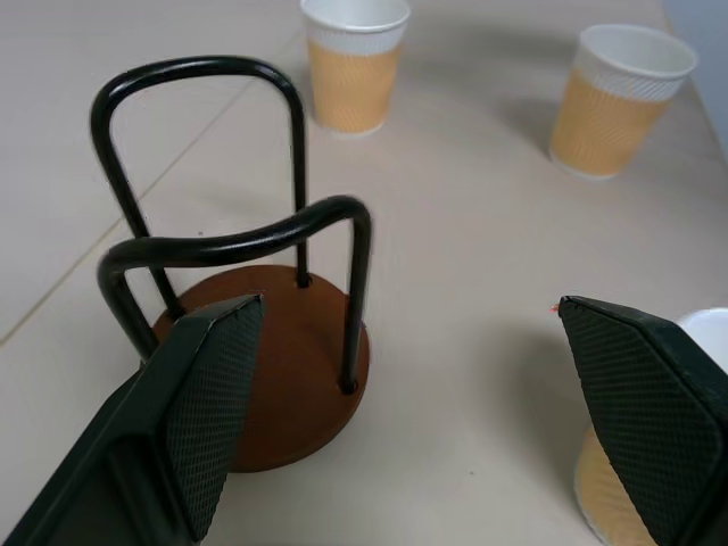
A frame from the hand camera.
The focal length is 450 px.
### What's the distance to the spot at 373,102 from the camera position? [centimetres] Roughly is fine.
33 centimetres

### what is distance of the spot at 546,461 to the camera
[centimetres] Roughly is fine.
20 centimetres

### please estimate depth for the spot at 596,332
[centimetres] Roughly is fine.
9 centimetres

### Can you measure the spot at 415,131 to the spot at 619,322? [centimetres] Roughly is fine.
30 centimetres

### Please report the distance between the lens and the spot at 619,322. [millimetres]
80 millimetres

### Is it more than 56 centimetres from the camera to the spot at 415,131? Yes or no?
No

